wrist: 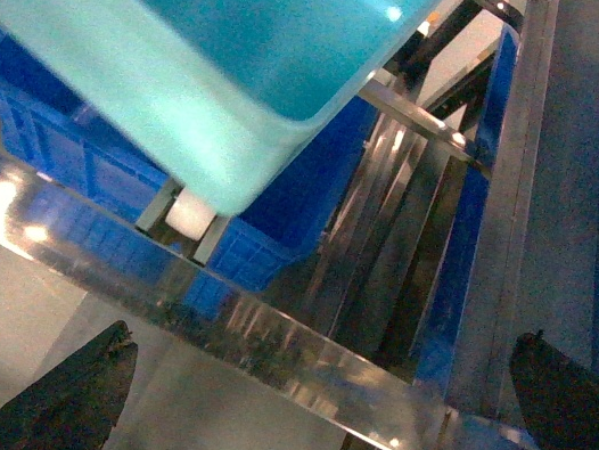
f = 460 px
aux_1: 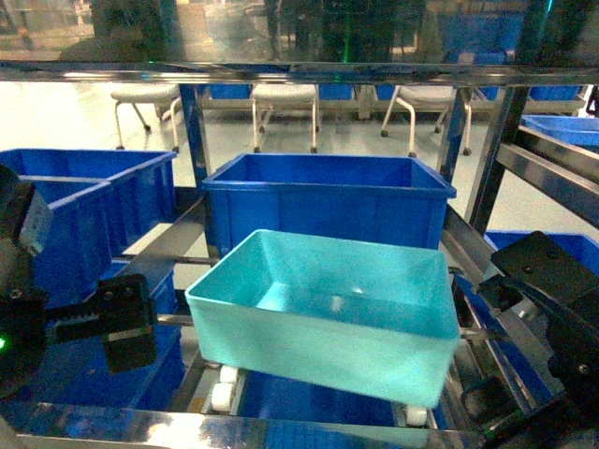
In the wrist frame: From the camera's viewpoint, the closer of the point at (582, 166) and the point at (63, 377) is the point at (63, 377).
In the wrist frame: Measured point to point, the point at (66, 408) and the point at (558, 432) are 88 mm apart.
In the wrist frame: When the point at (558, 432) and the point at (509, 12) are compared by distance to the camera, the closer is the point at (558, 432).
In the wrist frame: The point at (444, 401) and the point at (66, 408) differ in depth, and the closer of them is the point at (66, 408).
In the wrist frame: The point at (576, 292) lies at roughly 260 mm from the camera.
